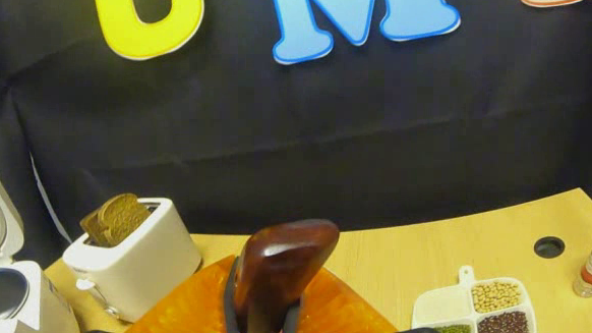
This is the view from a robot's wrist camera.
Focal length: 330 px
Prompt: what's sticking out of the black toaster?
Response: the toaster is actually white, and there's bread sticking out of it.

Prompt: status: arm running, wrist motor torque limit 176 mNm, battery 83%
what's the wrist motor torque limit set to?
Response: the wrist motor torque limit is 176 mNm.

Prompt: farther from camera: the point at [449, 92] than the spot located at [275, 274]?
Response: Yes.

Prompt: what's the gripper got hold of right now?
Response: it looks to be gripping a glossy dark brown knob or handle on a see-through amber piece.

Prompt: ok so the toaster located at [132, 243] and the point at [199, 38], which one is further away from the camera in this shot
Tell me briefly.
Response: Looks like the point at [199, 38].

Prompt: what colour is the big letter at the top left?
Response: yellow with a pale edge

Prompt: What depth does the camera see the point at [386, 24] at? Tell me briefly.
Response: That's 48.5 cm.

